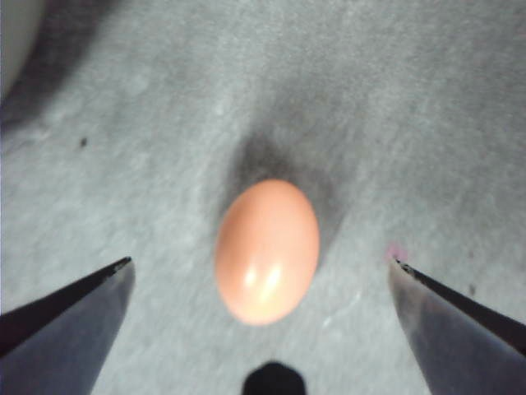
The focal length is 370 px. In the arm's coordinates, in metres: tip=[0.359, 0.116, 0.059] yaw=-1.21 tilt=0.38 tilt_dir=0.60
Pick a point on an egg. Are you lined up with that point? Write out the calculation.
Egg: at (268, 250)
Where the gripper would land: (271, 262)
Error right in the picture ≈ -0.001 m
Error up in the picture ≈ 0.005 m
Picture right, in the arm's axes = (cos(yaw), sin(yaw)) = (cos(-1.21), sin(-1.21)) = (0.353, -0.936)
Picture up, in the arm's axes = (-sin(yaw), cos(yaw)) = (0.936, 0.353)
Move = error right · picture right + error up · picture up = -0.001 · (0.353, -0.936) + 0.005 · (0.936, 0.353) = (0.004, 0.003) m
Target = tip + move = (0.359, 0.116) + (0.004, 0.003) = (0.363, 0.119) m
Distance to move = √(0.004² + 0.003²) = 0.005 m
Lined up (within 0.02 m)? 0.005 < 0.02, so yes
